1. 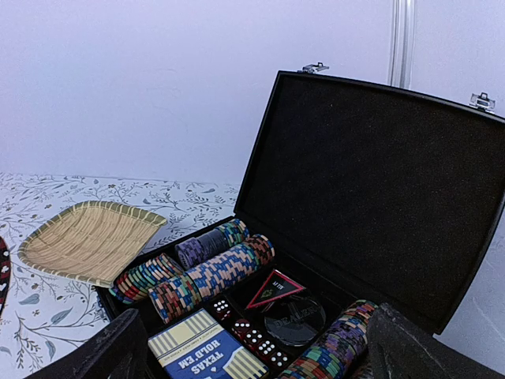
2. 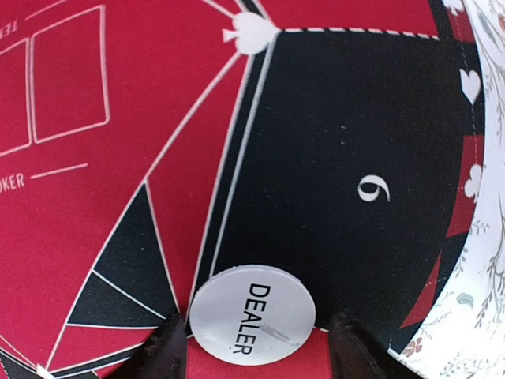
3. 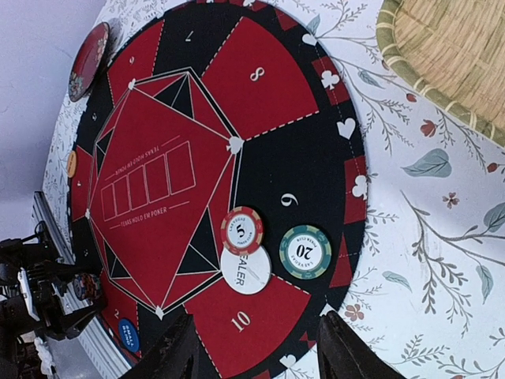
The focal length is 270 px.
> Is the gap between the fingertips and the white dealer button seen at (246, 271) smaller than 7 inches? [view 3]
Yes
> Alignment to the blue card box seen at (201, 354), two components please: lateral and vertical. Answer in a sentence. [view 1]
To point right at the blue card box seen at (201, 354), I need to shift 1.7 inches left and 4.6 inches down.
